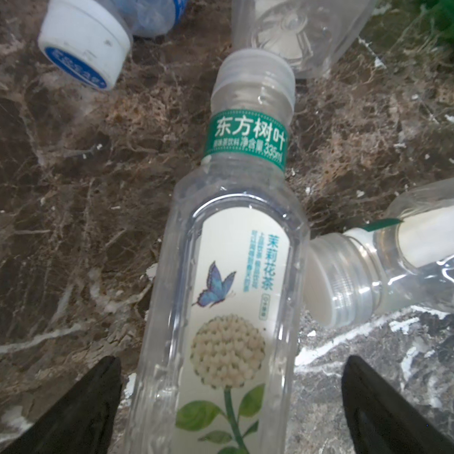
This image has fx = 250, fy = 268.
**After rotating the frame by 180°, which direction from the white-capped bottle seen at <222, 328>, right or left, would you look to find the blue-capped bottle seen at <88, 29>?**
Right

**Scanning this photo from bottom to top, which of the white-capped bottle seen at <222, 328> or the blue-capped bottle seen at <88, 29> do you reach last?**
The blue-capped bottle

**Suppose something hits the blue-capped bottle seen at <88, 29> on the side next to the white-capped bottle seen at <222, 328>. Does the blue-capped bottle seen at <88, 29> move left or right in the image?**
Left

